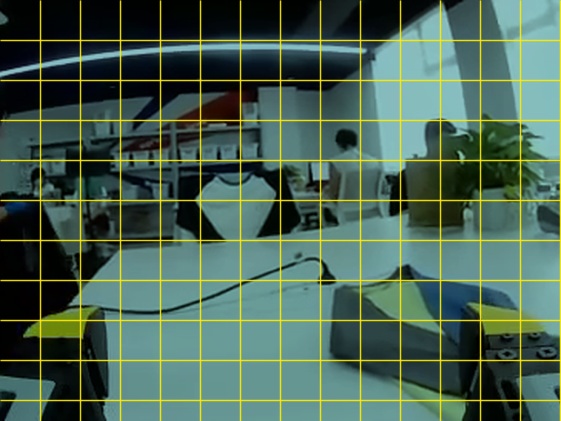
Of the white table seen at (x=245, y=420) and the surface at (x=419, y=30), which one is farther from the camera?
My answer is the surface at (x=419, y=30).
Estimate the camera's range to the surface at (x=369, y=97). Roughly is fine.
Estimated at 4.5 meters.
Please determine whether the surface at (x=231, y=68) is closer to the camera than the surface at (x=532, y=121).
Nope.
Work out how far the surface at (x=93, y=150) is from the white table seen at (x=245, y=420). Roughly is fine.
Roughly 4.0 meters.
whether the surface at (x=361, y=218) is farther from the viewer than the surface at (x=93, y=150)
Nope.
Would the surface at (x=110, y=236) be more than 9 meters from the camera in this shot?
Nope.
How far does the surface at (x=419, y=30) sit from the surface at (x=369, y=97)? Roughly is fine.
It's about 1.5 meters.
